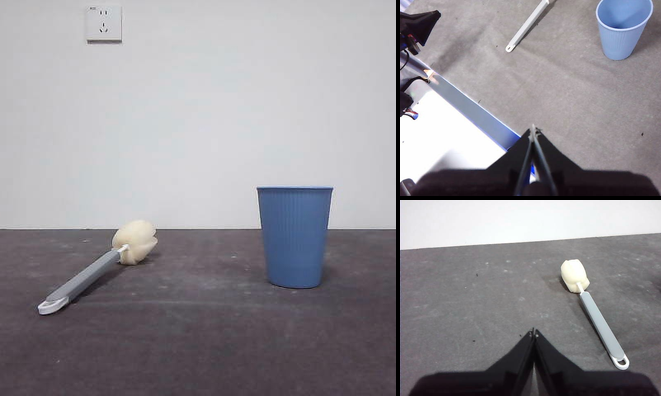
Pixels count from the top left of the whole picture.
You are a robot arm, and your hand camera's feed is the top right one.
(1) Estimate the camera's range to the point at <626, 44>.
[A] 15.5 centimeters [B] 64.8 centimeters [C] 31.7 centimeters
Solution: C
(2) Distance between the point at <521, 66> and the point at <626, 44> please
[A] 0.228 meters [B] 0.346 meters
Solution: A
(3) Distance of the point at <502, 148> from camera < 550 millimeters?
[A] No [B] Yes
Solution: B
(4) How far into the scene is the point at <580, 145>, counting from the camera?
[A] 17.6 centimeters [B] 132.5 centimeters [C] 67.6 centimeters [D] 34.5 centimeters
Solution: D
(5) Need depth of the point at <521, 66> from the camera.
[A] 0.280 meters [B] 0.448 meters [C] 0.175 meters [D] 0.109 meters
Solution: B
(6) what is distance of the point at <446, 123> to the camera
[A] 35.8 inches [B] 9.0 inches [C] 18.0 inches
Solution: C
